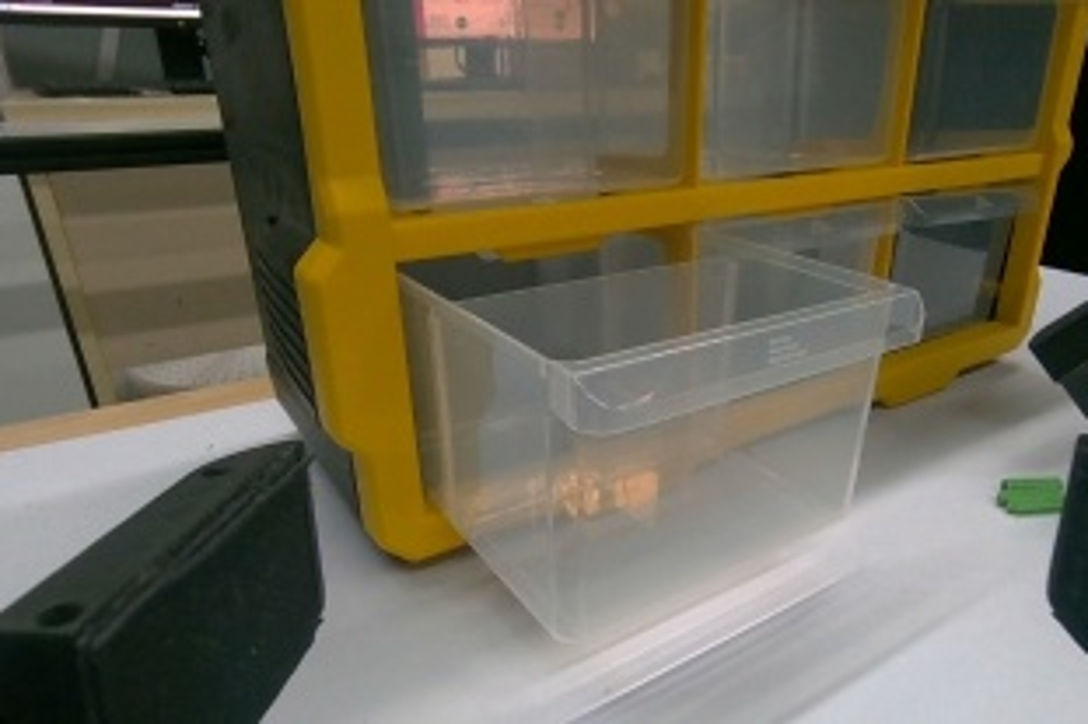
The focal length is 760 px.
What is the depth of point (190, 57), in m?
1.425
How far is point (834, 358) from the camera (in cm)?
19.9
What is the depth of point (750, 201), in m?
0.294
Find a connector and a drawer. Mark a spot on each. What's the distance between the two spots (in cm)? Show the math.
Connector: at (1030, 494), depth ~ 30.2 cm
Drawer: at (655, 449), depth ~ 19.1 cm
Offset in the image plane ~ 16.0 cm
Depth offset = 30.2 - 19.1 = 11.1 cm
Total distance = sqrt(offset in the image plane**2 + depth offset**2) = sqrt(16.0**2 + 11.1**2) = 19.5 cm
